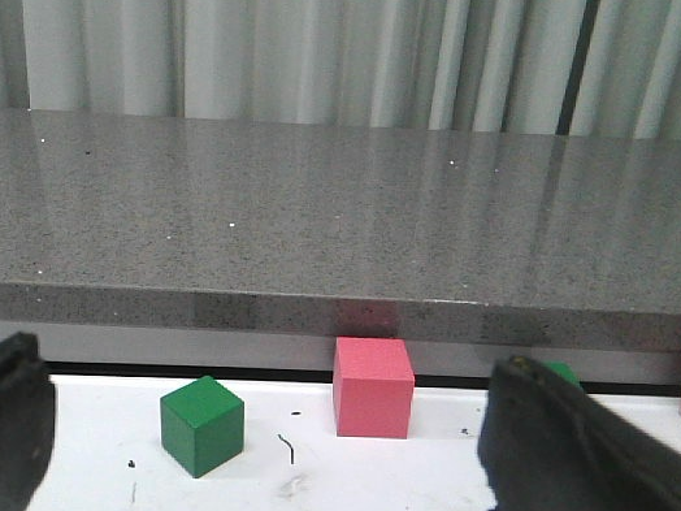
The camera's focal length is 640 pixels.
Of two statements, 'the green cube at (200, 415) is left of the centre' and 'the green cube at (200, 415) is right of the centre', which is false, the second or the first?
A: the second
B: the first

A

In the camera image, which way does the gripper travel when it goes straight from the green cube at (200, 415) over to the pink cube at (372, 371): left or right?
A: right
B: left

A

